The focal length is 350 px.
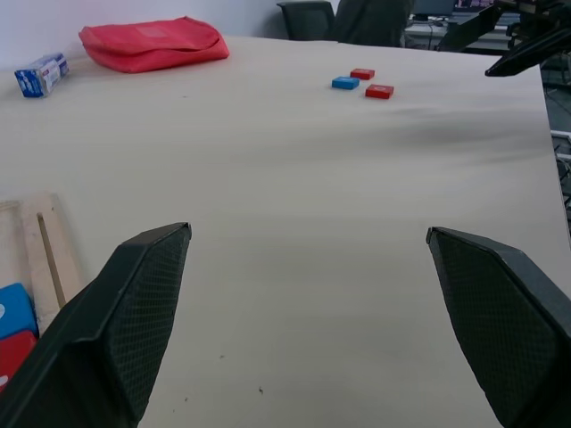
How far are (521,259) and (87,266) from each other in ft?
0.637

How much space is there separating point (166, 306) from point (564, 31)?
349 millimetres

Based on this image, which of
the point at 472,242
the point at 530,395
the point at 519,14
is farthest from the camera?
the point at 519,14

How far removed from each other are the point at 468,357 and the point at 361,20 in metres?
1.080

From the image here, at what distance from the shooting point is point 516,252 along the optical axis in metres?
0.074

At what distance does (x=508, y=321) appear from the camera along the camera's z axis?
6.6cm

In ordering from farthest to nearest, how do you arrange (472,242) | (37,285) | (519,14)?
1. (519,14)
2. (37,285)
3. (472,242)

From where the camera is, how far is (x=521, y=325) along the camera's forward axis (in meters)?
0.063

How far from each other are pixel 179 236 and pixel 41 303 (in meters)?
0.122

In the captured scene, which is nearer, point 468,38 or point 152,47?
point 468,38

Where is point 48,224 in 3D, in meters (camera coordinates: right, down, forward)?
(-0.150, 0.006, 0.219)

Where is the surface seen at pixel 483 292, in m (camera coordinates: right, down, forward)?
(0.043, 0.017, 0.074)

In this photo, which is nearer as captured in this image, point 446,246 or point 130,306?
point 130,306

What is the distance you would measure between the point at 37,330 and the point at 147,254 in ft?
0.404

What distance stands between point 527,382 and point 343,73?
0.541m

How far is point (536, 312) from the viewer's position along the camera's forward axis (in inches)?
2.37

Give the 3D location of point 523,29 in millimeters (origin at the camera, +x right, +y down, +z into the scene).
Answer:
(204, -159, 296)

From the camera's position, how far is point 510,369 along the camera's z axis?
65mm

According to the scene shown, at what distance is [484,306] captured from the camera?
0.241 ft

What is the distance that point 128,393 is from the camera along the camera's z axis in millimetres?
63

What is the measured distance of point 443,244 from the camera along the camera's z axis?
0.312ft

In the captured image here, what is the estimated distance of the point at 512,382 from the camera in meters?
0.065

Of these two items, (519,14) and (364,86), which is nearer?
(519,14)
